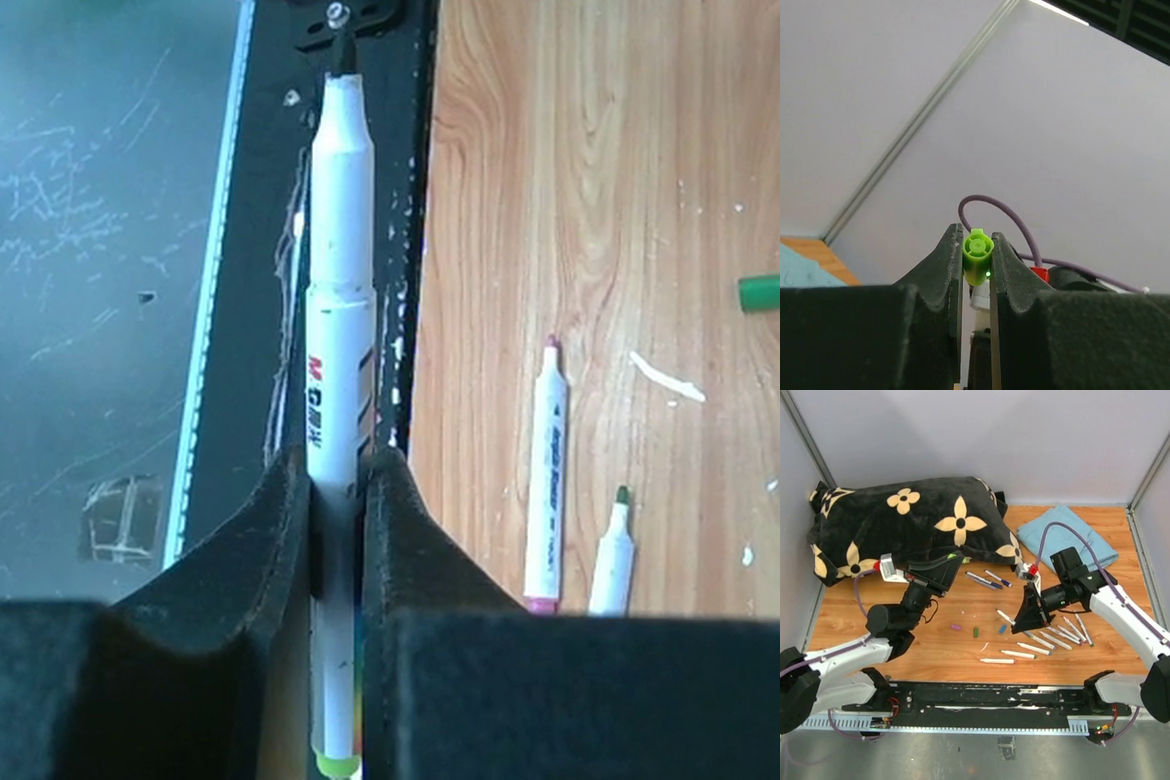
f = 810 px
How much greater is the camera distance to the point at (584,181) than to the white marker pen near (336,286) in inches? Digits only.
9.5
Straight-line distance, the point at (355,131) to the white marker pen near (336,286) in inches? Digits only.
0.9
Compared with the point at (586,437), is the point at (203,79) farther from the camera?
Yes
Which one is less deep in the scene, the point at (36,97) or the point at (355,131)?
point at (355,131)
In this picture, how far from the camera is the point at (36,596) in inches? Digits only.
17.6
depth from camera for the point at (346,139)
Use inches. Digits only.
4.3
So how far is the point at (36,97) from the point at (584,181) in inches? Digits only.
17.1
